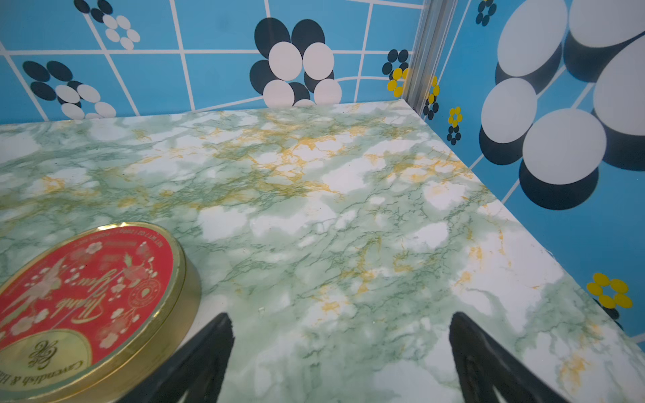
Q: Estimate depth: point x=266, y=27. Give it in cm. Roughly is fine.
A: Point x=266, y=27 is at a depth of 35 cm.
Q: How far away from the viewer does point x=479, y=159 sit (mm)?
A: The estimated depth of point x=479, y=159 from the camera is 363 mm.
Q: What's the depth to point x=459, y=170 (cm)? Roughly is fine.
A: Seen from the camera, point x=459, y=170 lies at a depth of 31 cm.
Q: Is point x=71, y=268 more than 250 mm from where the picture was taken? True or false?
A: False.
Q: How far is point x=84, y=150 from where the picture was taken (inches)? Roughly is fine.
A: Seen from the camera, point x=84, y=150 lies at a depth of 11 in.
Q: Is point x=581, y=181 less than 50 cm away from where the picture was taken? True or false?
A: True.
